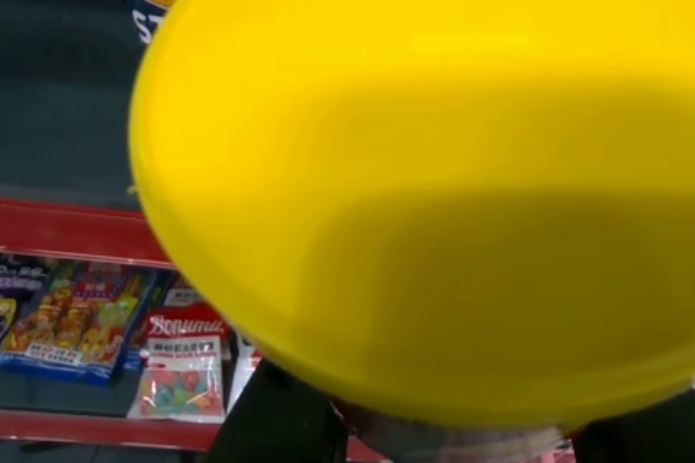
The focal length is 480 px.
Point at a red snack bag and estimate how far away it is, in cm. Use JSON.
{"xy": [179, 394], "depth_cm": 66.6}
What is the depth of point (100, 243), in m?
0.334
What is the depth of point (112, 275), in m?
0.741
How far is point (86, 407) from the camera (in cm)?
65.4
